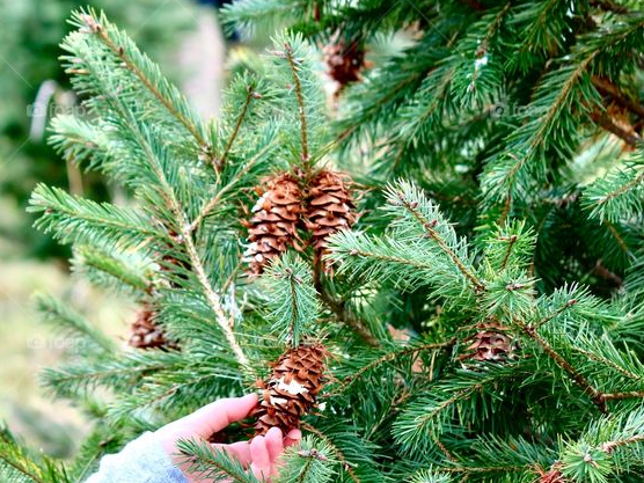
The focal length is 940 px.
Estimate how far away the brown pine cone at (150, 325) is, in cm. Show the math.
Endpoints: (147, 305), (147, 349)
Actual size ~ 7.0 cm
Size in pixels = 349 - 305 = 44 px
Distance from the camera = focal length * actual size / size in pixels = 940 * 7.0 / 44 = 149.5 cm
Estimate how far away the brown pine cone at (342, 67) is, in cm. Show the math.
Endpoints: (341, 38), (341, 91)
Actual size ~ 8.9 cm
Size in pixels = 91 - 38 = 53 px
Distance from the camera = focal length * actual size / size in pixels = 940 * 8.9 / 53 = 157.8 cm
